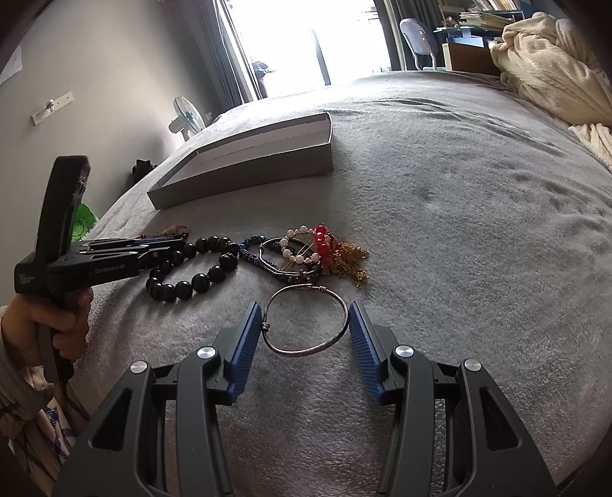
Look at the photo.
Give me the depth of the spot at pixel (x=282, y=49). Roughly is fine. 2141 millimeters
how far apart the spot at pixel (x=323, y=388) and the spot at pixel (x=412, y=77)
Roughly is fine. 1132 millimeters
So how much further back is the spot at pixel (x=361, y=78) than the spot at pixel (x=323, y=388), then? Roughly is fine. 739 millimeters
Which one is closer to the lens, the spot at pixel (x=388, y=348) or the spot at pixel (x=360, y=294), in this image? The spot at pixel (x=388, y=348)
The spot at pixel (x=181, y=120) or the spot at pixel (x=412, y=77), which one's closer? The spot at pixel (x=412, y=77)
